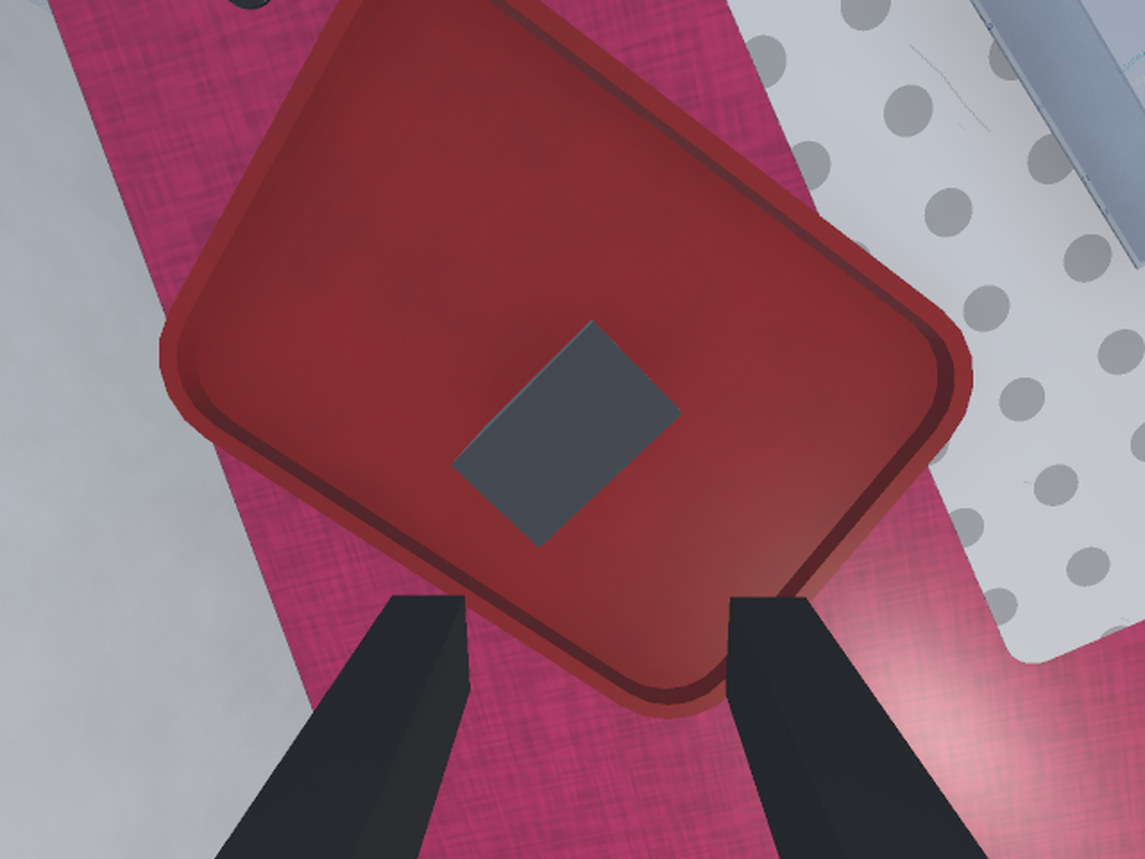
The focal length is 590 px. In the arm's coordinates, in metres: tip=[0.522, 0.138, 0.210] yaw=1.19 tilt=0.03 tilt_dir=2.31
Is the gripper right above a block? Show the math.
Block: pixel (566, 435)
Where the gripper would land: (591, 480)
Gap right in the picture ≈ -0.007 m
Gap up in the picture ≈ 0.029 m
Picture right, in the arm's axes = (cos(yaw), sin(yaw)) = (cos(1.19), sin(1.19)) = (0.372, 0.928)
Picture up, in the arm's axes = (-sin(yaw), cos(yaw)) = (-0.928, 0.372)
Move = gap right × picture right + gap up × picture up = -0.007 × (0.372, 0.928) + 0.029 × (-0.928, 0.372) = (-0.030, 0.004) m
New position = tip + move = (0.522, 0.138) + (-0.030, 0.004) = (0.492, 0.142) m
Distance to move = √((-0.030)² + 0.004²) = 0.030 m
Lined up (within 0.02 m)? 0.030 ≥ 0.02, so no
